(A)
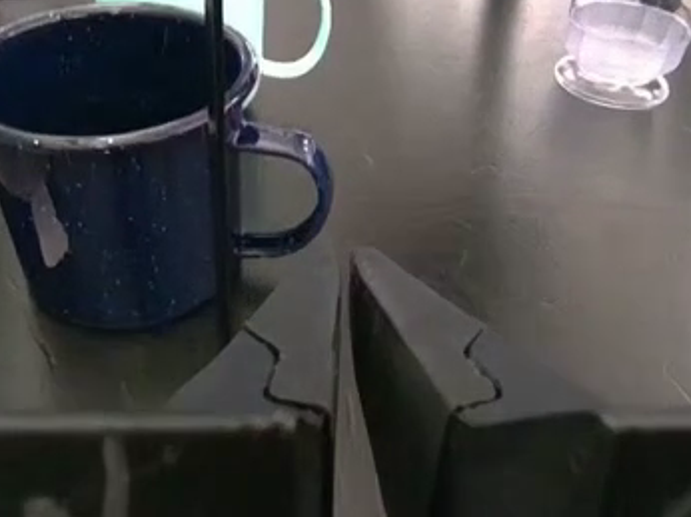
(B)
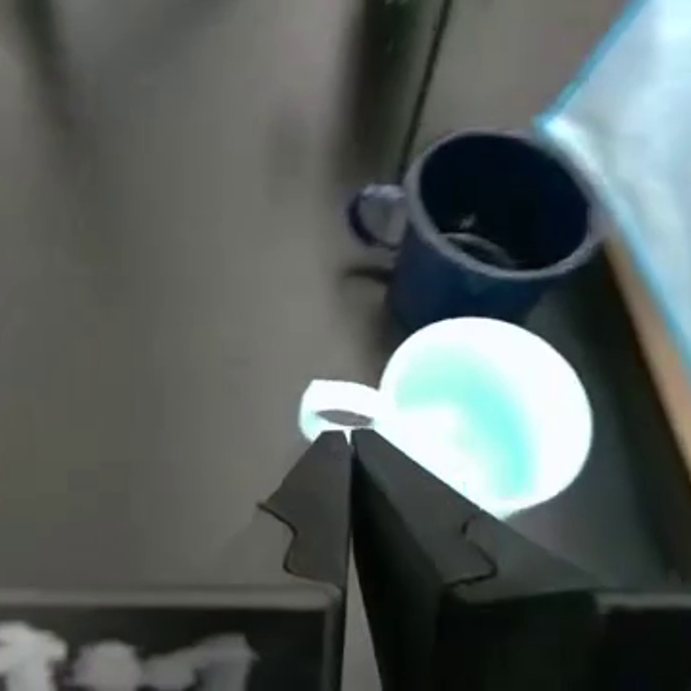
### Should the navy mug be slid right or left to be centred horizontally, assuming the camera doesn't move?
Left.

